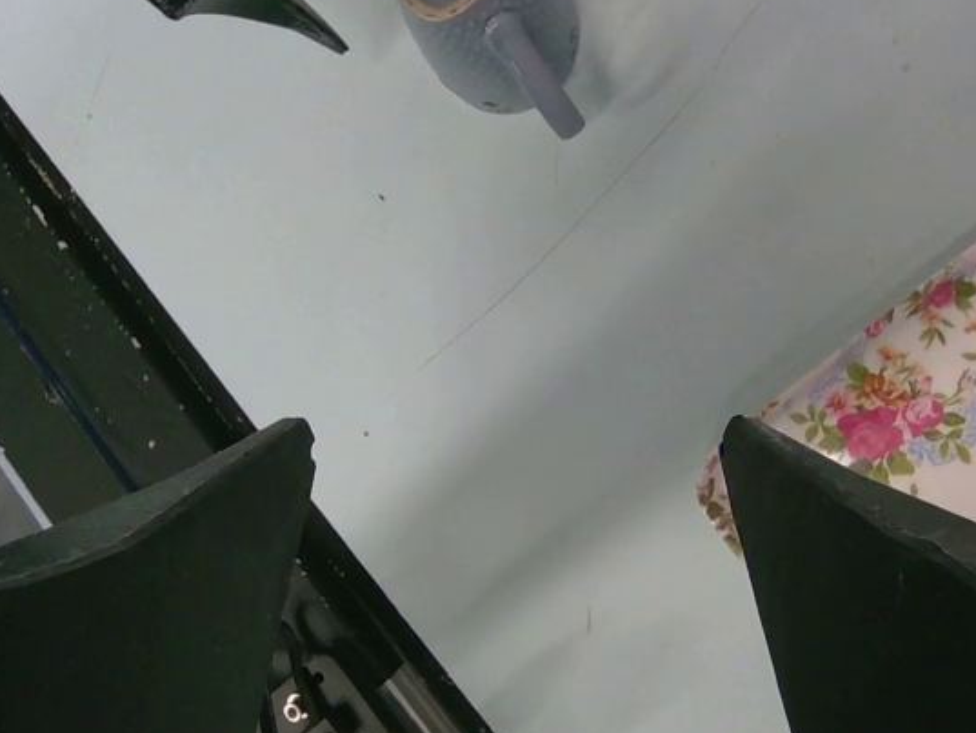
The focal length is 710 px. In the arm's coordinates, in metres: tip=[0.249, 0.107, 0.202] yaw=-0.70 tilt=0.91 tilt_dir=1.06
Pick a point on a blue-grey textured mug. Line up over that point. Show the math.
Blue-grey textured mug: at (488, 8)
Where the gripper would land: (620, 390)
Offset right in the image ≈ -0.035 m
Offset up in the image ≈ 0.139 m
Image right, in the arm's axes = (cos(yaw), sin(yaw)) = (cos(-0.70), sin(-0.70)) = (0.765, -0.644)
Image up, in the arm's axes = (-sin(yaw), cos(yaw)) = (0.644, 0.765)
Move = offset right × image right + offset up × image up = -0.035 × (0.765, -0.644) + 0.139 × (0.644, 0.765) = (0.063, 0.129) m
New position = tip + move = (0.249, 0.107) + (0.063, 0.129) = (0.312, 0.236) m
Length of the move = √(0.063² + 0.129²) = 0.144 m
Already lined up (within 0.02 m)? 0.144 ≥ 0.02, so no
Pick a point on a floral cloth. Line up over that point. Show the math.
Floral cloth: at (960, 402)
Where the gripper would land: (620, 390)
Offset right in the image ≈ 0.142 m
Offset up in the image ≈ -0.005 m
Image right, in the arm's axes = (cos(yaw), sin(yaw)) = (cos(-0.70), sin(-0.70)) = (0.765, -0.644)
Image up, in the arm's axes = (-sin(yaw), cos(yaw)) = (0.644, 0.765)
Move = offset right × image right + offset up × image up = 0.142 × (0.765, -0.644) + (-0.005) × (0.644, 0.765) = (0.105, -0.095) m
New position = tip + move = (0.249, 0.107) + (0.105, -0.095) = (0.354, 0.012) m
Length of the move = √(0.105² + (-0.095)²) = 0.142 m
Already lined up (within 0.02 m)? 0.142 ≥ 0.02, so no
